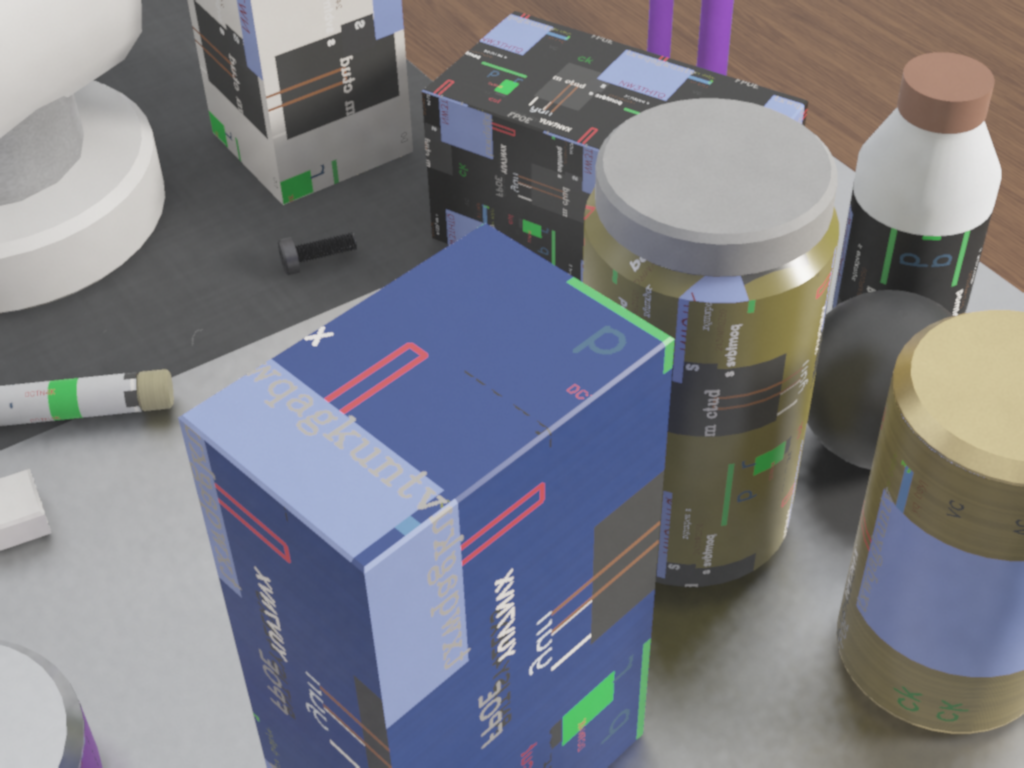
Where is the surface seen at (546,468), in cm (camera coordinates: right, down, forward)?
(0.8, 1.9, 32.9)

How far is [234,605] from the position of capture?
1.213 feet

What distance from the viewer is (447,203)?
61.5 cm

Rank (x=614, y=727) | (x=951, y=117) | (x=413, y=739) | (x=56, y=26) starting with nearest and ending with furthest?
(x=413, y=739) → (x=614, y=727) → (x=951, y=117) → (x=56, y=26)

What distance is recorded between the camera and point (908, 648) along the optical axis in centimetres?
43.5

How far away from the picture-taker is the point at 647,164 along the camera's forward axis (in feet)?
1.368

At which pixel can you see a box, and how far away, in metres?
(445, 521), 0.308 metres

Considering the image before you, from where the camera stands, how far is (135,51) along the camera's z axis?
29.40 inches

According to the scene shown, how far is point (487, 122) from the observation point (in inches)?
22.59

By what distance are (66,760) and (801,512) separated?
0.845 ft

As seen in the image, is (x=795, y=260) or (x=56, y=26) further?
(x=56, y=26)

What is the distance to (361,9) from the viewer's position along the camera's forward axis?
616mm

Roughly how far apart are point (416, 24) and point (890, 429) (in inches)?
63.91

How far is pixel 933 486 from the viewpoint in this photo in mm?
391

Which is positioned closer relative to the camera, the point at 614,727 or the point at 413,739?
the point at 413,739

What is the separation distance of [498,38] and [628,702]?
0.962 ft

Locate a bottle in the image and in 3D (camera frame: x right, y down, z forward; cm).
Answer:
(924, 188), at (14.1, -6.7, 50.8)

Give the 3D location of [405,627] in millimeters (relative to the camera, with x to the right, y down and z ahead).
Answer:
(-23, 52, 318)

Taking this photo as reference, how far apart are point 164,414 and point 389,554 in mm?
286
